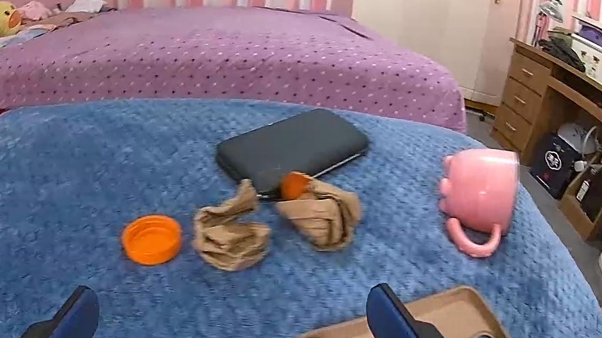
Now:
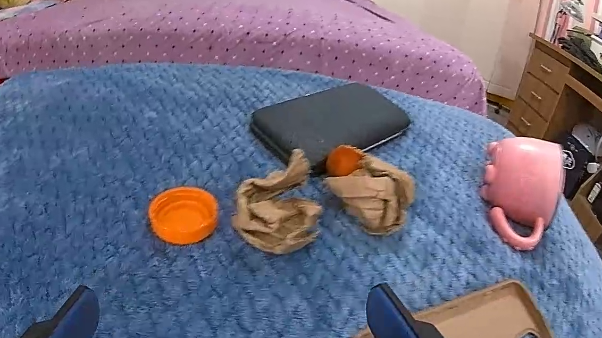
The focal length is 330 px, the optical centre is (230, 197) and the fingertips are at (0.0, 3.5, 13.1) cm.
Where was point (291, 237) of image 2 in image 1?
[241, 256]
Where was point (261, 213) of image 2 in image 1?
[214, 236]
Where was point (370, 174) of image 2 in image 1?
[315, 197]
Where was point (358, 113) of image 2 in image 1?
[318, 138]
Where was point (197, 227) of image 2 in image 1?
[163, 250]
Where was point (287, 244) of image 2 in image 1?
[238, 262]
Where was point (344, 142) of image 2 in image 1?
[297, 168]
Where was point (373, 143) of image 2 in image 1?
[331, 165]
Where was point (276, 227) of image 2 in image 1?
[229, 248]
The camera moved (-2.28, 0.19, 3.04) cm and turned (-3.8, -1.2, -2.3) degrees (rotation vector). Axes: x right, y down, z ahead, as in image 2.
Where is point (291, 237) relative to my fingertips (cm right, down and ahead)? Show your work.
Match in image 1: (241, 256)
Lens distortion: small
Corrected for the turn = (241, 256) rotated by (3.8, 1.2, 2.3) degrees = (246, 234)
Shift in x = 246 - 291 = -45 px
Pixels from centre = 246 - 230 = 16 px
Depth = (focal length * move right - pixels from centre * move ahead) / shift = (330 * (-2.28) - 16 * 3.04) / (-45) = (-752.4 - 48.64) / (-45) = -801.04 / (-45) = 17.8 cm
Right of the camera = (x - centre x) * depth / focal length = (291 - 230) * 17.8 / 330 = 3.3 cm
Down from the camera = (y - centre y) * depth / focal length = (237 - 197) * 17.8 / 330 = 2.2 cm
Offset = (right, down, depth) - fingertips = (3.3, 2.2, 17.8) - (0.0, 3.5, 13.1) = (3.3, -1.3, 4.7) cm
Between the fingers? no
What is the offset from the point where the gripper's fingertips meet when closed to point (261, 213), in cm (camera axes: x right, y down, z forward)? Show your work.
Match in image 1: (214, 236)
Lens distortion: small
Corrected for the turn = (214, 236) rotated by (3.8, 1.2, 2.3) degrees = (220, 213)
Shift in x = 220 - 261 = -41 px
Pixels from centre = 220 - 230 = -10 px
Depth = (focal length * move right - pixels from centre * move ahead) / shift = (330 * (-2.28) - (-10) * 3.04) / (-41) = (-752.4 - (-30.4)) / (-41) = -722 / (-41) = 17.6 cm
Right of the camera = (x - centre x) * depth / focal length = (261 - 230) * 17.6 / 330 = 1.7 cm
Down from the camera = (y - centre y) * depth / focal length = (213 - 197) * 17.6 / 330 = 0.9 cm
Offset = (right, down, depth) - fingertips = (1.7, 0.9, 17.6) - (0.0, 3.5, 13.1) = (1.7, -2.6, 4.5) cm
Between the fingers? no
